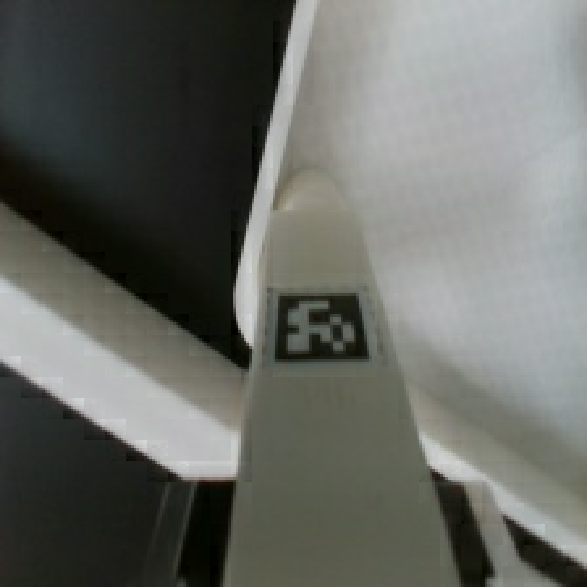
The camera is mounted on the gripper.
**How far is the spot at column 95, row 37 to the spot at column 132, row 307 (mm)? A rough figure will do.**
63 mm

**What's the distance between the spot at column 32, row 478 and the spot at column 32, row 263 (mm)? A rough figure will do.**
77 mm

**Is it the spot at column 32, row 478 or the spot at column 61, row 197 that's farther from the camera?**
The spot at column 32, row 478

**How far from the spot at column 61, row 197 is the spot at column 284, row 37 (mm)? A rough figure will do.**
102 mm

